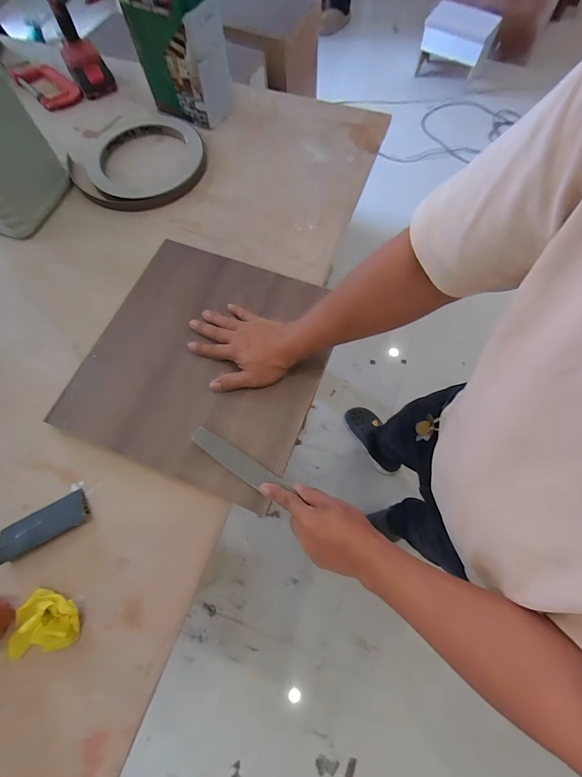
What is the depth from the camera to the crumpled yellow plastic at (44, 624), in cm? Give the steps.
Edge pixels: (11, 631), (81, 631)
True span across the view ≈ 8.4 cm
Apparent span = 81 - 11 = 70 px
Focal length ≈ 350 px
Distance from the camera = focal length · true span / apparent span = 350 · 8.4 / 70 = 42.0 cm
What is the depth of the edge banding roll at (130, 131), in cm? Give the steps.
Edge pixels: (67, 162), (206, 162)
True span across the view ≈ 28.5 cm
Apparent span = 206 - 67 = 139 px
Distance from the camera = focal length · true span / apparent span = 350 · 28.5 / 139 = 71.8 cm
